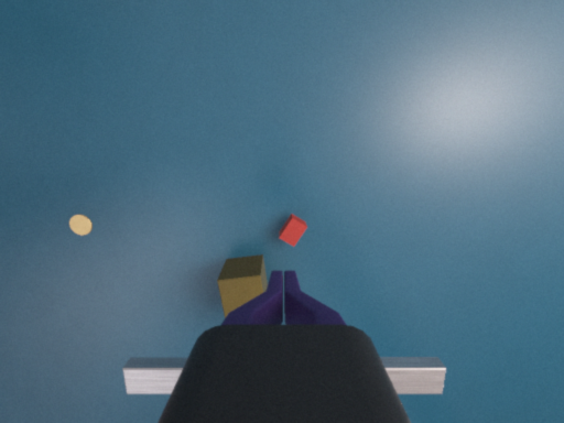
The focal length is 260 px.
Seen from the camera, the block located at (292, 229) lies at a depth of 275mm.
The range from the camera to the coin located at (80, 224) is 286mm.
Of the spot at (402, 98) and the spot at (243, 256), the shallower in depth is the spot at (402, 98).
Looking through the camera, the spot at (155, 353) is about 334mm away.
